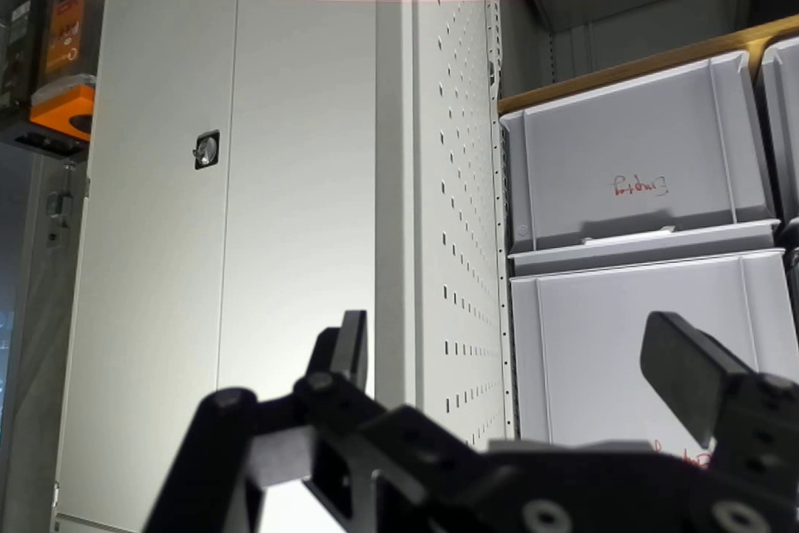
Before I pick it up, is the grey box at (635, 160) wider than 500mm? No.
Given the grey box at (635, 160) and the round door latch at (208, 141), return the one farther from the camera. The round door latch.
